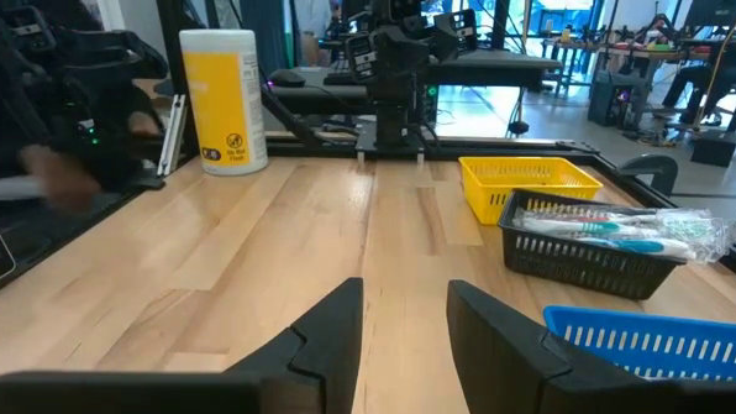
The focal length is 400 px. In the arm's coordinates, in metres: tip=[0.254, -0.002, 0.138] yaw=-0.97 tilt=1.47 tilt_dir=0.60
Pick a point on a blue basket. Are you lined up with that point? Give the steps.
Blue basket: pixel (662, 346)
Going straight down, the gripper lands: below the image
Gap right in the image ~ 0.182 m
Gap up in the image ~ 0.109 m
Image right, in the arm's axes = (cos(yaw), sin(yaw)) = (cos(-0.97), sin(-0.97)) = (0.565, -0.825)
Image up, in the arm's axes = (-sin(yaw), cos(yaw)) = (0.825, 0.565)
Move = gap right * image right + gap up * image up = 0.182 * (0.565, -0.825) + 0.109 * (0.825, 0.565) = (0.193, -0.089) m
Goal = tip + move = (0.254, -0.002) + (0.193, -0.089) = (0.447, -0.091) m
Length of the move = sqrt(0.193**2 + (-0.089)**2) = 0.213 m
Lined up (within 0.02 m)? 0.213 >= 0.02, so no
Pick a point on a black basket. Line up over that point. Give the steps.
Black basket: pixel (623, 273)
Going straight down, the gripper lands: below the image
Gap right in the image ~ 0.213 m
Gap up in the image ~ 0.209 m
Image right, in the arm's axes = (cos(yaw), sin(yaw)) = (cos(-0.97), sin(-0.97)) = (0.565, -0.825)
Image up, in the arm's axes = (-sin(yaw), cos(yaw)) = (0.825, 0.565)
Move = gap right * image right + gap up * image up = 0.213 * (0.565, -0.825) + 0.209 * (0.825, 0.565) = (0.293, -0.058) m
Goal = tip + move = (0.254, -0.002) + (0.293, -0.058) = (0.547, -0.060) m
Length of the move = sqrt(0.293**2 + (-0.058)**2) = 0.299 m
Lined up before the move (within 0.02 m)? 0.299 >= 0.02, so no
